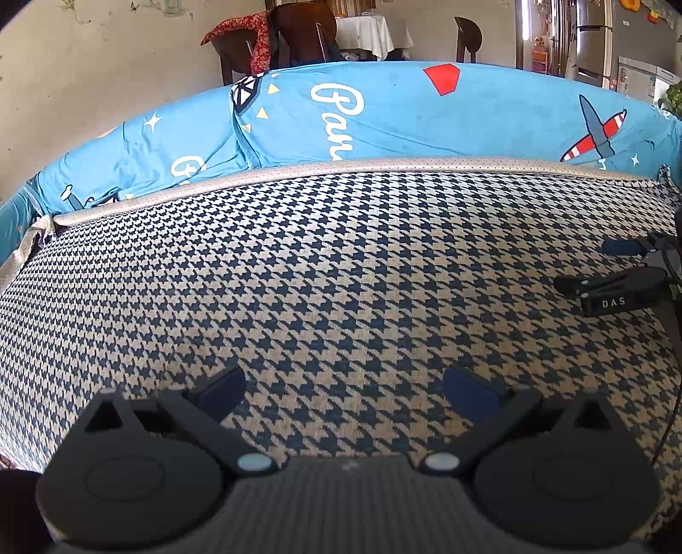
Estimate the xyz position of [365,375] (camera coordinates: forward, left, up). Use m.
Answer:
(0.242, -0.013, -0.064)

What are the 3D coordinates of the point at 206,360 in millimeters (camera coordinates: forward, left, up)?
(268, 131, -61)

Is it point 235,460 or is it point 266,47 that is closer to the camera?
point 235,460

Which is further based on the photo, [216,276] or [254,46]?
[254,46]

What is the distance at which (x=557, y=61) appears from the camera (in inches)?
106.83

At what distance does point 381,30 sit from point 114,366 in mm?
2018

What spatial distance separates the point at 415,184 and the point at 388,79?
18.7 centimetres

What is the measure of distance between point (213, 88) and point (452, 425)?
203.7 centimetres

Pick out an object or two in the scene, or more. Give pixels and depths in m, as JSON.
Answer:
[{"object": "red patterned cloth", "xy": [262, 47], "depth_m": 1.169}, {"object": "blue printed sheet", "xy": [468, 115], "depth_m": 0.426}, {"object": "houndstooth cover", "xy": [325, 264], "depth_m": 0.338}]

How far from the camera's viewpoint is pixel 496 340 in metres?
0.25

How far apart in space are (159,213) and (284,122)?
10.66 inches

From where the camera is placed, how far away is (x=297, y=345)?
27.2 centimetres

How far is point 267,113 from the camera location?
454 mm

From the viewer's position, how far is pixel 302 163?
487 mm

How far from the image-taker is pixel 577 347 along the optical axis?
0.22 metres

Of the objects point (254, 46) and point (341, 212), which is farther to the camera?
point (254, 46)

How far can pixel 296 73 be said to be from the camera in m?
0.43

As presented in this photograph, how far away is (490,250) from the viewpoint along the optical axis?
320 mm
